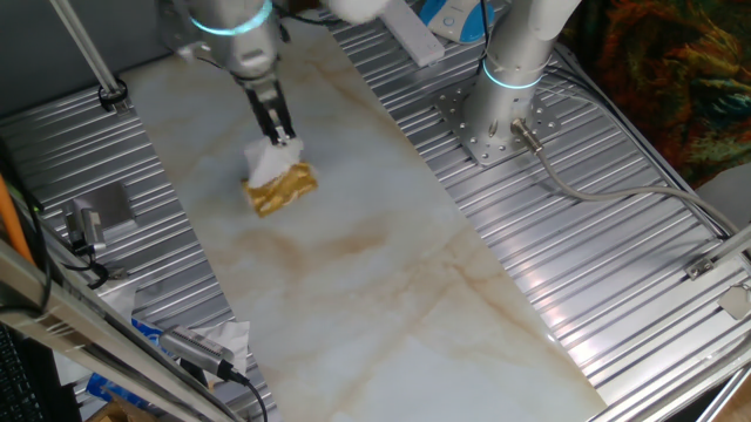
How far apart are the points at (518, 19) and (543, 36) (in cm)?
6.1
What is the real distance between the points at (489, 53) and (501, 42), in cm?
4.7
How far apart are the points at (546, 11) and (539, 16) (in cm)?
1.6
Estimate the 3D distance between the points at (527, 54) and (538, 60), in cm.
3.5
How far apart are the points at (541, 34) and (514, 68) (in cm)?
9.2
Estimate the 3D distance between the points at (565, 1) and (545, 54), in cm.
13.5
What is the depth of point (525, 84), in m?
1.08
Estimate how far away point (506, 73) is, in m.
1.06
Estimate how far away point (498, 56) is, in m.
1.04
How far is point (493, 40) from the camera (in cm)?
103.2
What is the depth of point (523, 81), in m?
1.07
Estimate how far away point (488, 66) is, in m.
1.08
